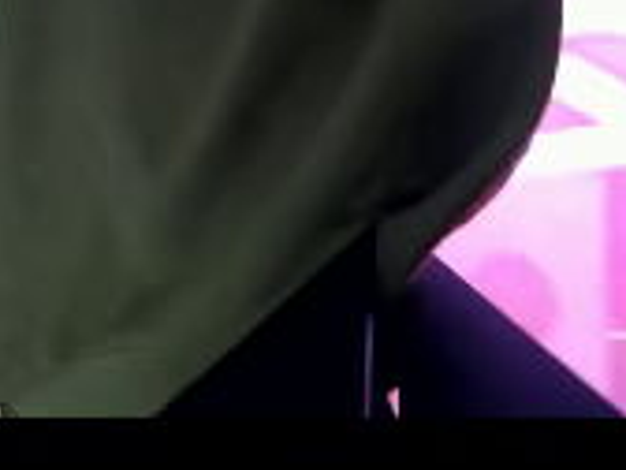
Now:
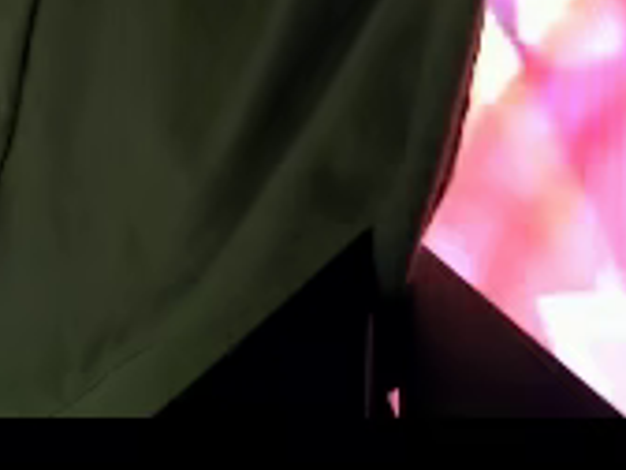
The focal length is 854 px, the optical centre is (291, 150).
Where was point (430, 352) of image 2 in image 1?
on the gripper
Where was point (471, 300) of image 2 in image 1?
on the gripper
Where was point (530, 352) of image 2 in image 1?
on the gripper
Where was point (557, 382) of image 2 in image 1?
on the gripper
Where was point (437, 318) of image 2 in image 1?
on the gripper
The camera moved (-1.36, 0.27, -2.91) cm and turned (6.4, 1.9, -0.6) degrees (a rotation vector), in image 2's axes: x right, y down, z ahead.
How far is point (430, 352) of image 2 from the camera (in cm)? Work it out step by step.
In image 1: it moves with the camera, so can't triangulate
Depth ≈ 12.2 cm
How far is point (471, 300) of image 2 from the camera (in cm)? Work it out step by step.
In image 1: it moves with the camera, so can't triangulate
Depth ≈ 13.2 cm
